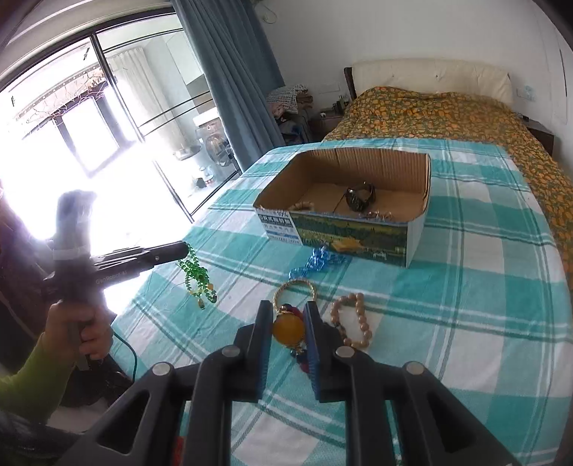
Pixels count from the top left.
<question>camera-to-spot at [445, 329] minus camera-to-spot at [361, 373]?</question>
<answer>Around 5.9 inches, I think.</answer>
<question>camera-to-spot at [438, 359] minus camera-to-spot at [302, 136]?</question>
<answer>Around -84.5 inches, I think.</answer>
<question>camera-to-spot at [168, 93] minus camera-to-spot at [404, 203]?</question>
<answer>Around 82.4 inches, I think.</answer>
